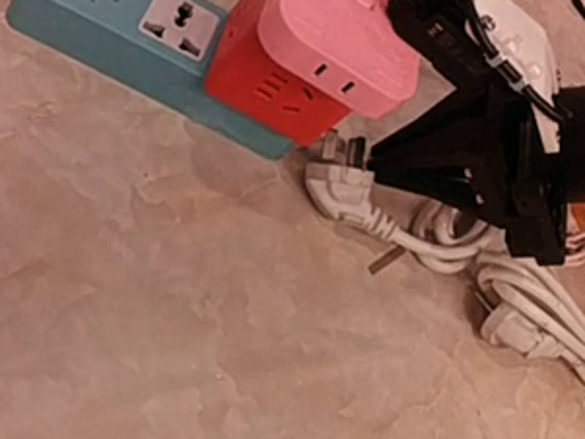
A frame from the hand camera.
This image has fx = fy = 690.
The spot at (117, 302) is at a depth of 11 inches.
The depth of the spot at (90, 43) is 12 inches.
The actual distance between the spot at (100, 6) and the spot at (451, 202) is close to 8 inches.
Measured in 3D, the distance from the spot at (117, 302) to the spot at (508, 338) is 9 inches.
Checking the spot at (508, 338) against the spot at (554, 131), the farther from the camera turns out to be the spot at (508, 338).
